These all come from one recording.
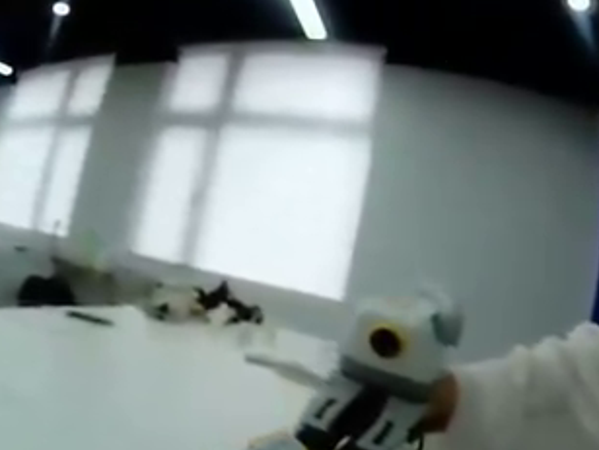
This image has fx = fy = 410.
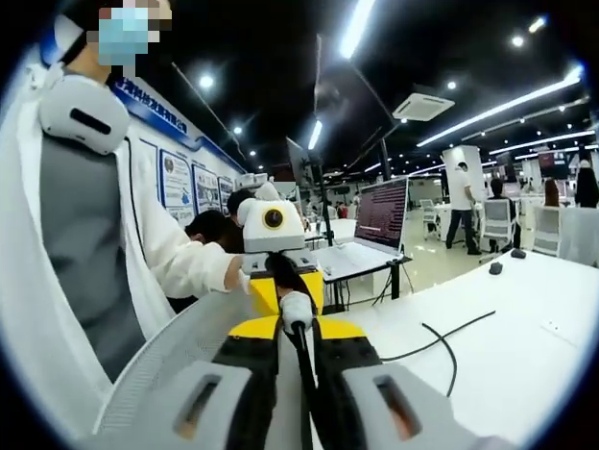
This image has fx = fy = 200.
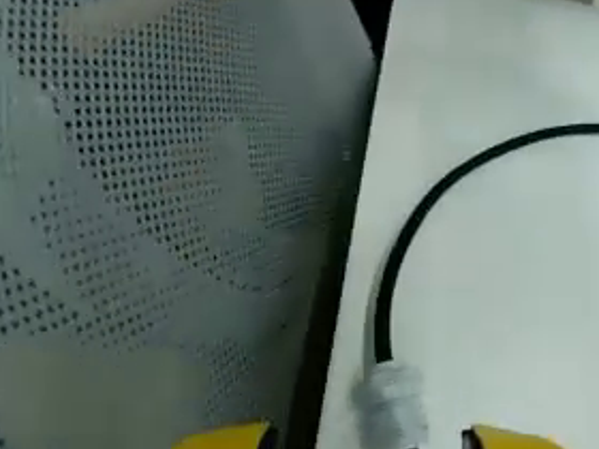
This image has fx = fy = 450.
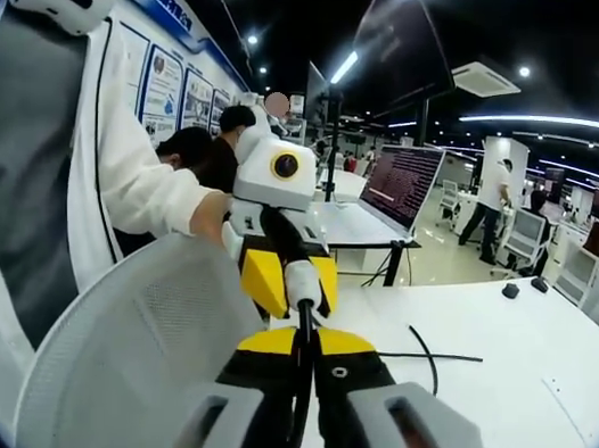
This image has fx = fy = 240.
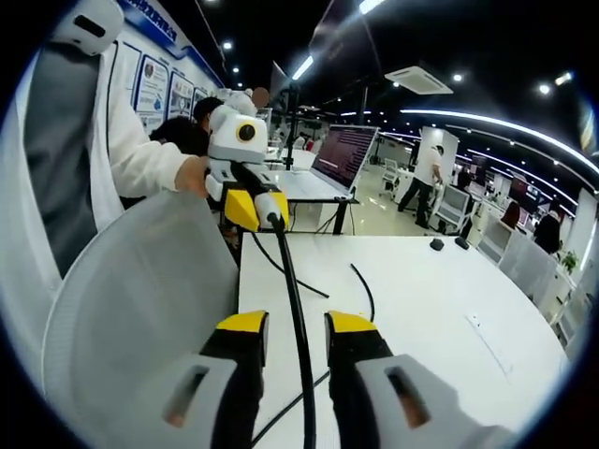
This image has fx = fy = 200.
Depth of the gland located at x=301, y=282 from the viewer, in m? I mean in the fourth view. 0.13
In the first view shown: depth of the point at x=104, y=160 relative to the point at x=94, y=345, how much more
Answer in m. 1.87
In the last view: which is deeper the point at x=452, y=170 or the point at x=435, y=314 point at x=452, y=170
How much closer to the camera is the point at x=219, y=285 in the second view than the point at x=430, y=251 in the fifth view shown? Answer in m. 0.39
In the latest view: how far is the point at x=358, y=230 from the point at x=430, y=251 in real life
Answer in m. 1.99
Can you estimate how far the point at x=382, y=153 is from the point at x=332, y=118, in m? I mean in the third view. 0.04
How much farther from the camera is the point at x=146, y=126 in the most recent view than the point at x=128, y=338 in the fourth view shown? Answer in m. 1.17
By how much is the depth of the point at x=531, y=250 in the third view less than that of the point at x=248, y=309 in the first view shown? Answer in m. 1.73
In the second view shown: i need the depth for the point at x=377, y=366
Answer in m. 0.06
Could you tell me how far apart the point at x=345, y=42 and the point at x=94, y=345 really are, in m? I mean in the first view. 2.39
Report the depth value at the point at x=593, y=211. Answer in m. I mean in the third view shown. 0.20
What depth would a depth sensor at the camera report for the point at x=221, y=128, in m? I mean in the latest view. 0.21
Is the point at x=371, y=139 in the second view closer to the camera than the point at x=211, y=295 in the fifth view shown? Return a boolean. false
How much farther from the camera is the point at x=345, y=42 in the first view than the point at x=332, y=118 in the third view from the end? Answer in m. 2.32
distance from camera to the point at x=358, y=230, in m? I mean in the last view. 2.65
